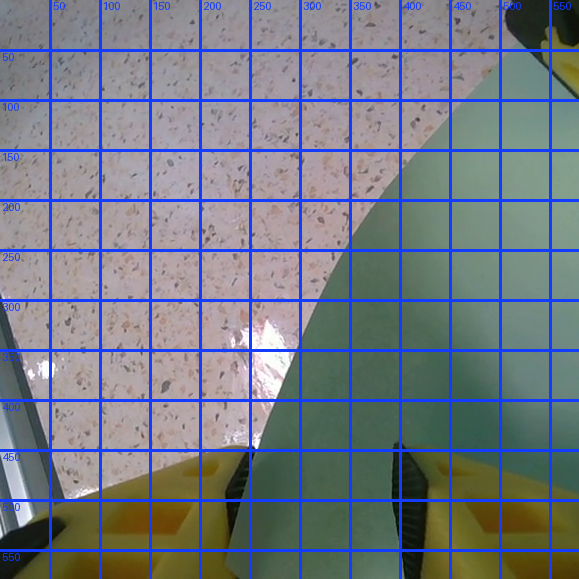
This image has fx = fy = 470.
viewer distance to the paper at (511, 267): 5.0 inches
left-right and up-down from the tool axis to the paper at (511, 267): 2.0 inches to the right, 0.9 inches up
